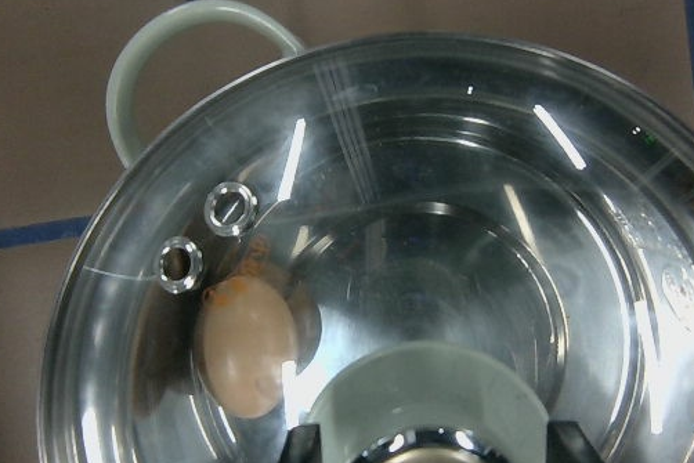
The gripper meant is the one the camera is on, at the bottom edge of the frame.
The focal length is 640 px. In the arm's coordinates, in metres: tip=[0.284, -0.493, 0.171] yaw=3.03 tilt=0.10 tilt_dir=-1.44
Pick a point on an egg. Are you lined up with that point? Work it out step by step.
Egg: pixel (248, 336)
Where the gripper would land: (431, 456)
Gap right in the picture ≈ -0.070 m
Gap up in the picture ≈ 0.012 m
Picture right, in the arm's axes = (cos(yaw), sin(yaw)) = (cos(3.03), sin(3.03)) = (-0.994, 0.111)
Picture up, in the arm's axes = (-sin(yaw), cos(yaw)) = (-0.111, -0.994)
Move = gap right · picture right + gap up · picture up = -0.070 · (-0.994, 0.111) + 0.012 · (-0.111, -0.994) = (0.068, -0.020) m
Target = tip + move = (0.284, -0.493) + (0.068, -0.020) = (0.352, -0.513) m
Length of the move = √(0.068² + (-0.020)²) = 0.071 m
Lined up (within 0.02 m)? 0.071 ≥ 0.02, so no
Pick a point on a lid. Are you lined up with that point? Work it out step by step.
Lid: pixel (411, 198)
Where the gripper would land: (431, 456)
Gap right in the picture ≈ -0.002 m
Gap up in the picture ≈ 0.067 m
Picture right, in the arm's axes = (cos(yaw), sin(yaw)) = (cos(3.03), sin(3.03)) = (-0.994, 0.111)
Picture up, in the arm's axes = (-sin(yaw), cos(yaw)) = (-0.111, -0.994)
Move = gap right · picture right + gap up · picture up = -0.002 · (-0.994, 0.111) + 0.067 · (-0.111, -0.994) = (-0.005, -0.067) m
Target = tip + move = (0.284, -0.493) + (-0.005, -0.067) = (0.279, -0.560) m
Length of the move = √((-0.005)² + (-0.067)²) = 0.067 m
Lined up (within 0.02 m)? 0.067 ≥ 0.02, so no
